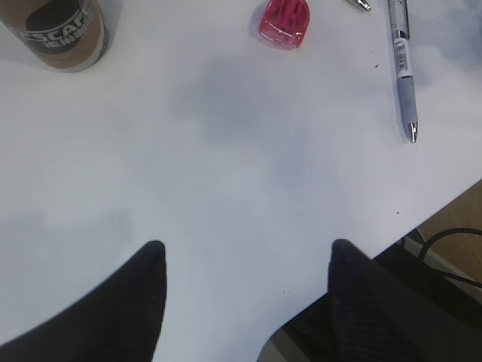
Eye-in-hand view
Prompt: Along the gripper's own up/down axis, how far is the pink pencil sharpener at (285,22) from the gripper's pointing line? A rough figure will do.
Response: up by 8cm

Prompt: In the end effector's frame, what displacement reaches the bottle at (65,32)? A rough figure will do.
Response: left by 11cm, up by 7cm and forward by 15cm

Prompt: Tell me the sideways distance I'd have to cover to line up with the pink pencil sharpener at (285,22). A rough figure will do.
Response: right by 3cm

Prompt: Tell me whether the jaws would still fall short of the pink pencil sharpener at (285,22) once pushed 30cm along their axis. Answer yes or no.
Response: no

